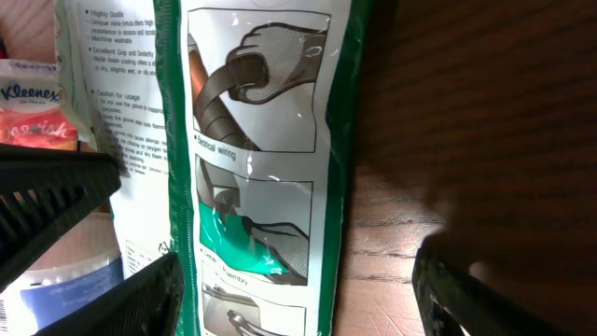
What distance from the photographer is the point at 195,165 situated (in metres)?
0.103

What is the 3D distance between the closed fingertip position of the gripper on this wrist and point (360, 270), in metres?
0.026

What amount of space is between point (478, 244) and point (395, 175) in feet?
0.096

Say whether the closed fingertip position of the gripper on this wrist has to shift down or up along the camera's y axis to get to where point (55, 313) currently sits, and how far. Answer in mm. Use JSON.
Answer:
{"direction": "down", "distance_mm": 39}

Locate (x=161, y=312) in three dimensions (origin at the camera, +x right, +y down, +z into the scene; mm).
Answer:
(-35, 38, 79)

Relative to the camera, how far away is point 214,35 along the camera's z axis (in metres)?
0.083

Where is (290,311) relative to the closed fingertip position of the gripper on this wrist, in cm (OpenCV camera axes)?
(-0.2, 1.6, 1.0)

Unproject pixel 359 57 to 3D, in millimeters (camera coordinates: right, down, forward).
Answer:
(16, -28, 78)

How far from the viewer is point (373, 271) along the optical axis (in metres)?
0.104

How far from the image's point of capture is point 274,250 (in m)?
0.097

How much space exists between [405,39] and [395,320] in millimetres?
90

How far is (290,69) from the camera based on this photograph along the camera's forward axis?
79 millimetres

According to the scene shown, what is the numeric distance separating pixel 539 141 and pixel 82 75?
17.8 cm

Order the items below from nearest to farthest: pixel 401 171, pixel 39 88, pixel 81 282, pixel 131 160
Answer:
pixel 401 171 < pixel 131 160 < pixel 81 282 < pixel 39 88

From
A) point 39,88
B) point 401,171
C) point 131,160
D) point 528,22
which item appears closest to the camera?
point 528,22

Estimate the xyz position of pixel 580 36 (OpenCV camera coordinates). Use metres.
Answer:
(0.060, -0.027, 0.064)

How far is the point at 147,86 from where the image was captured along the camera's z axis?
4.65 inches

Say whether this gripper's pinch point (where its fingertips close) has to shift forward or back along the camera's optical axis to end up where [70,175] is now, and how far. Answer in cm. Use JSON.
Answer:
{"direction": "forward", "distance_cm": 3.2}

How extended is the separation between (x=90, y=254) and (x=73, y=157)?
6.3cm

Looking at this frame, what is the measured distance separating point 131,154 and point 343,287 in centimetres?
10.6

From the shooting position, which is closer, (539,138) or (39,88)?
(539,138)

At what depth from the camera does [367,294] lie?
10.7 centimetres

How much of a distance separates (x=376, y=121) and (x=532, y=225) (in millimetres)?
48

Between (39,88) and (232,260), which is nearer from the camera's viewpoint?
(232,260)

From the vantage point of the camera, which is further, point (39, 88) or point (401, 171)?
point (39, 88)

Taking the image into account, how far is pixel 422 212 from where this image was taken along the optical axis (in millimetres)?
90

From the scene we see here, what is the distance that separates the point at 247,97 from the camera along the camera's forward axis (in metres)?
0.084
